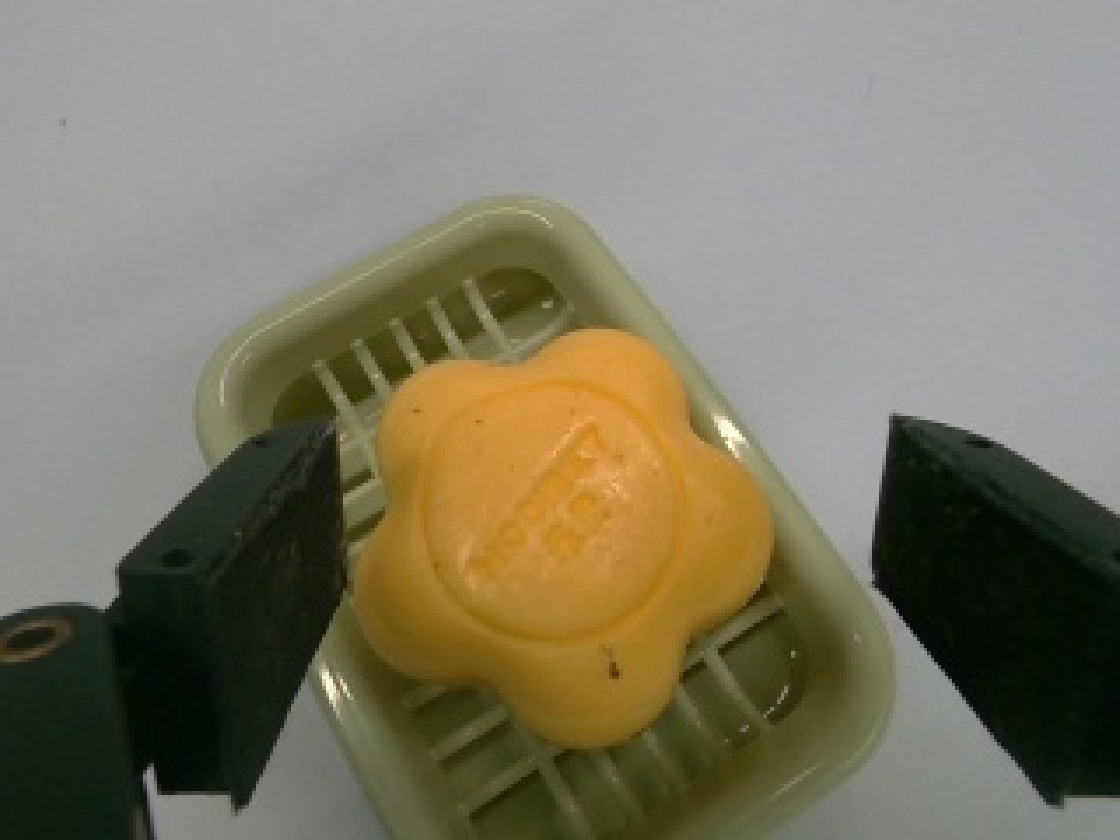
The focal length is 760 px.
The true width of the yellow flower-shaped soap bar seen at (568,551) is six centimetres.
